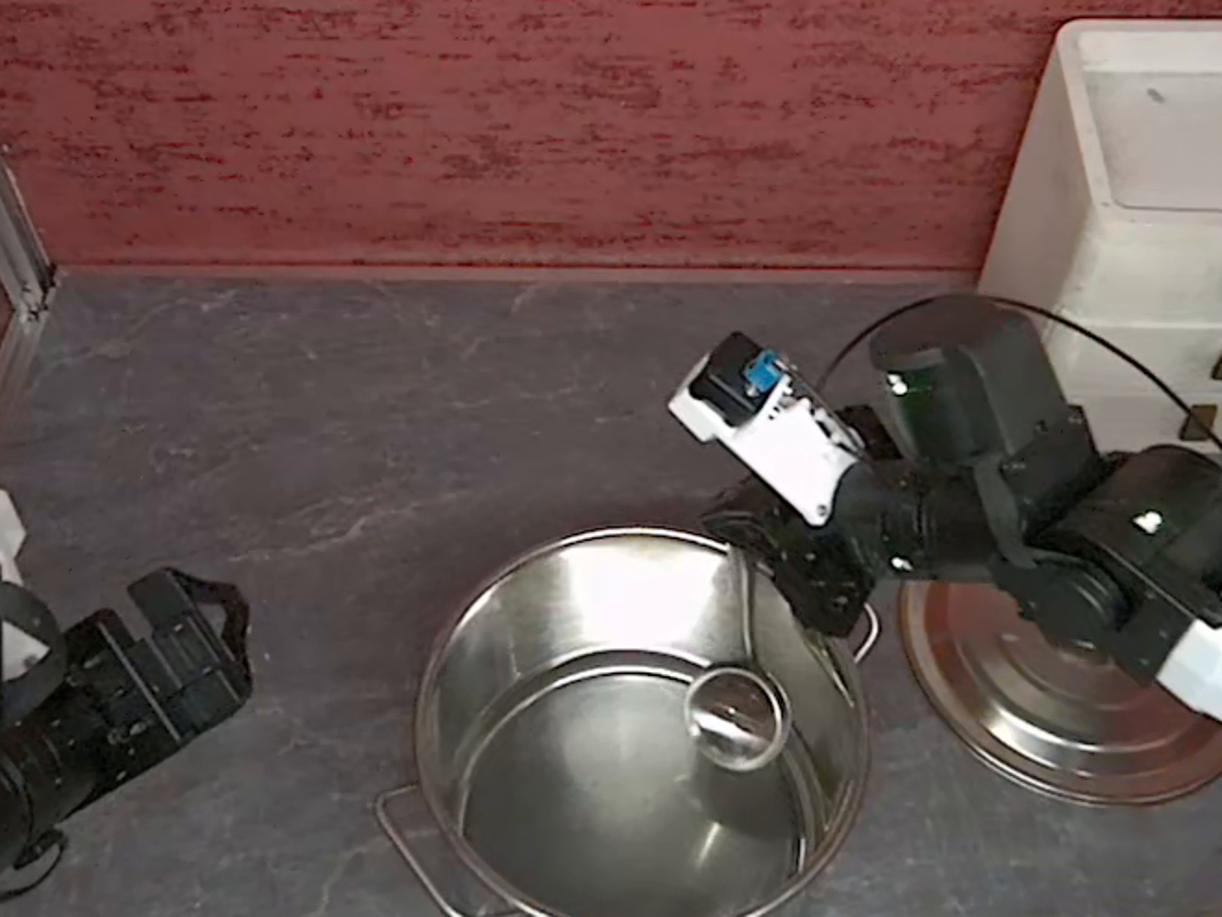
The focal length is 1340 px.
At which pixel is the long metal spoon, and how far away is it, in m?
(313, 832), 0.905 m
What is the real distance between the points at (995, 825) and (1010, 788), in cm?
3.2
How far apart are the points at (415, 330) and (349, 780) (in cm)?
42.9
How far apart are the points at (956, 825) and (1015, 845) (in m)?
0.040
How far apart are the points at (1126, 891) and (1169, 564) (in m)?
0.486
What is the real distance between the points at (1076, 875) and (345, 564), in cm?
57.3
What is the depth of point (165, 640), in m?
0.549
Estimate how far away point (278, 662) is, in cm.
98.6
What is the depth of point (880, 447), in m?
0.673
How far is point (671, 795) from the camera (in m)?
0.951
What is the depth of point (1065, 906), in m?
0.874
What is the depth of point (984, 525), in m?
0.545
